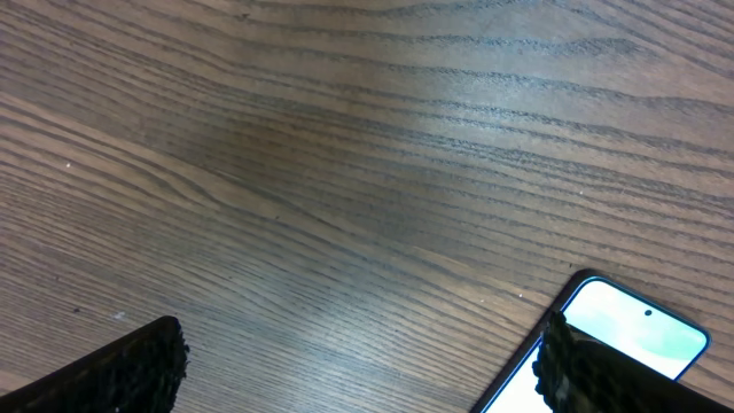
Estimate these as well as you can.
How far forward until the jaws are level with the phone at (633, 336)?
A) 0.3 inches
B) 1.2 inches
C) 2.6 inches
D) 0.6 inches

C

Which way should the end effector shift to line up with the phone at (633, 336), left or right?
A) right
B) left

A

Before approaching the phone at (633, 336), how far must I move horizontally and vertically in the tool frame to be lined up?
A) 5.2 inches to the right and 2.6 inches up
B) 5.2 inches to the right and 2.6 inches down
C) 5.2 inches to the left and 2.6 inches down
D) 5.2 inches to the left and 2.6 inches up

B

